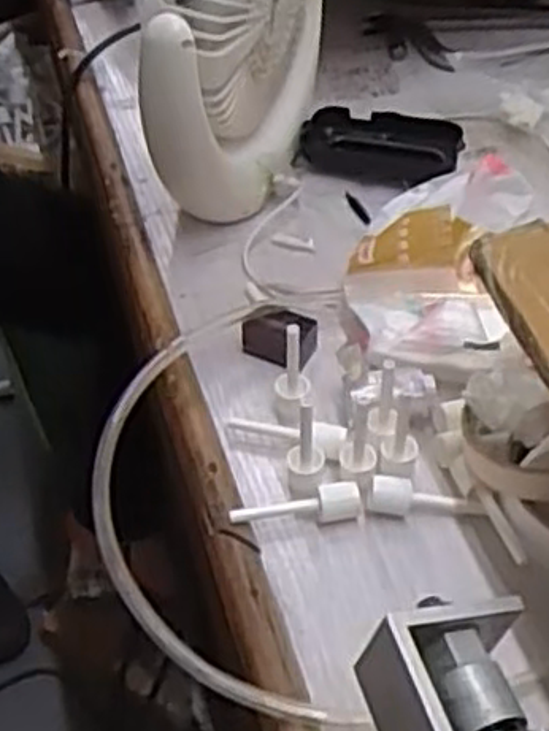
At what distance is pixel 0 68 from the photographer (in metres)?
1.078

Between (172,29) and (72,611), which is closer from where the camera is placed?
(172,29)

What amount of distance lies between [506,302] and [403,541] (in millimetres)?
140

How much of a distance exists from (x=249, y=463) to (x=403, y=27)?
47.2cm

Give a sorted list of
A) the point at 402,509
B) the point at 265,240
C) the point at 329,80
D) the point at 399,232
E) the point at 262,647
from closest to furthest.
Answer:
the point at 262,647
the point at 402,509
the point at 399,232
the point at 265,240
the point at 329,80

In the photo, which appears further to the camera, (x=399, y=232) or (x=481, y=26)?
(x=481, y=26)

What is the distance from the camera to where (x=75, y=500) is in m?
1.433

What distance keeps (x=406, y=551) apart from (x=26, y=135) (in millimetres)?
736

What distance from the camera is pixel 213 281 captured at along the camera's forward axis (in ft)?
2.095

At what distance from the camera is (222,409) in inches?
22.43

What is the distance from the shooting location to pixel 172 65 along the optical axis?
1.843 feet

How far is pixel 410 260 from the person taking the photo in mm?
588

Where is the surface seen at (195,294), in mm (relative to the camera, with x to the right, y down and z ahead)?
(-49, -45, 633)

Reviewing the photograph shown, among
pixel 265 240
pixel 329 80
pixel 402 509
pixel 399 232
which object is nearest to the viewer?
pixel 402 509

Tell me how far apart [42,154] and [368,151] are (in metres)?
0.424

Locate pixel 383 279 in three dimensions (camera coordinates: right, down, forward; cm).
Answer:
(6.5, -5.1, 59.3)

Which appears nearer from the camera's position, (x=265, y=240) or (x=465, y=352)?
(x=465, y=352)

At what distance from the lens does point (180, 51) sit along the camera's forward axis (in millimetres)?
547

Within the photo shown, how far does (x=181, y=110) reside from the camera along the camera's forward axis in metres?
0.599

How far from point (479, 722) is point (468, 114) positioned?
49.5 cm

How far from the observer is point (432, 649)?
38.4 centimetres

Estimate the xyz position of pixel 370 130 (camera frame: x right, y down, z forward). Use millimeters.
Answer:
(69, -169, 713)

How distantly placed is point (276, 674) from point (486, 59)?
52.9 centimetres
